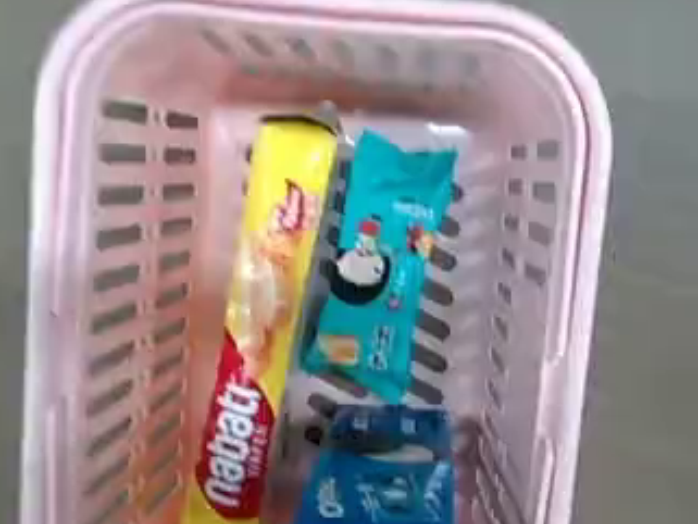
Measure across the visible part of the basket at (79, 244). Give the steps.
Real size ≈ 19.8 cm
Edges: (26, 338), (585, 389)
Size in the image = sqrt((585 - 26)^2 + (389 - 338)^2) = 561 px
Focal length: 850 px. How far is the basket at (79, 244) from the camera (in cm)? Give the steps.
Distance from the camera = focal length * real size / size in the image = 850 * 19.8 / 561 = 30.0 cm
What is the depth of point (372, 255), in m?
0.408
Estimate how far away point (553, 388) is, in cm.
30.8
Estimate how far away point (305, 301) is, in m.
0.368
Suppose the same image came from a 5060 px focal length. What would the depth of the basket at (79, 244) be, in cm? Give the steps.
Distance from the camera = focal length * real size / size in the image = 5060 * 19.8 / 561 = 178.6 cm
